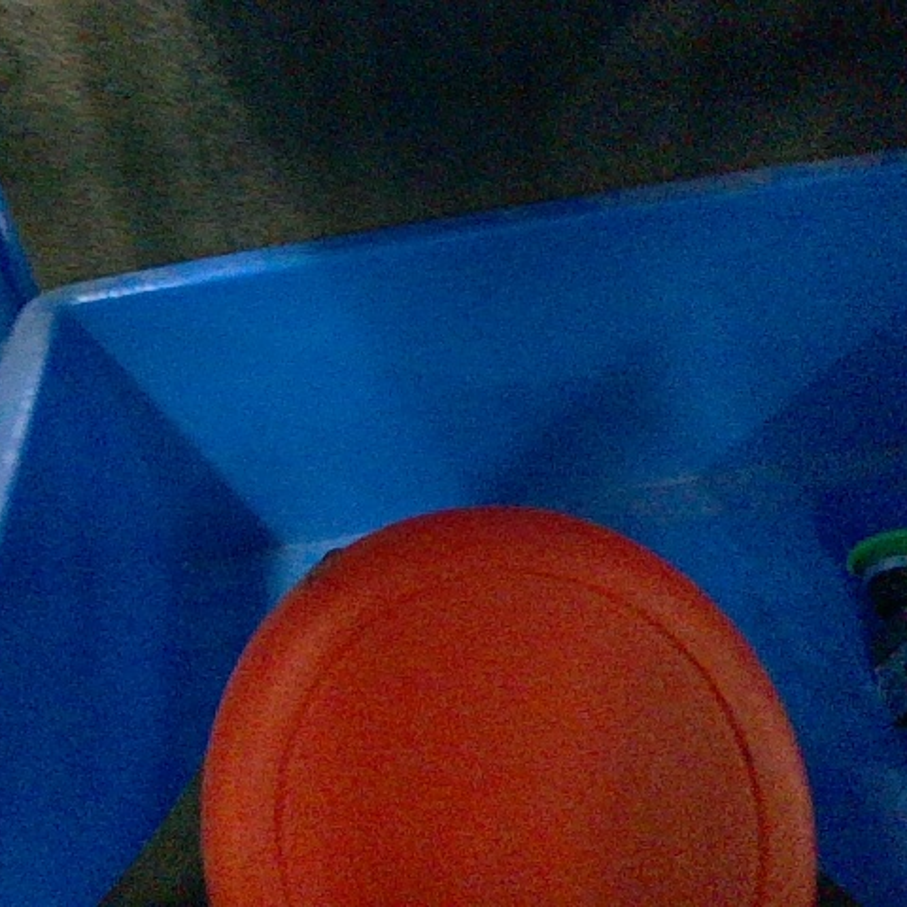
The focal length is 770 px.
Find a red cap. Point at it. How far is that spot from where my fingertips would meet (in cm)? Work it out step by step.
Where the fingertips would meet: pixel (416, 644), depth ≈ 10.0 cm
Red cap: pixel (450, 779), depth ≈ 6.3 cm
Forward = object depth - fingertip depth = 6.3 - 10.0 = -3.7 cm
Right of the fingertips ≈ 0.0 cm
Down from the fingertips ≈ 0.3 cm
Total distance = sqrt(forward^2 + right^2 + down^2) = sqrt((-3.7)^2 + 0.0^2 + 0.3^2) = 3.7 cm
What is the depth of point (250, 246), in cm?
32.6
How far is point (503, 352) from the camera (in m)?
0.35
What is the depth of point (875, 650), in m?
0.34
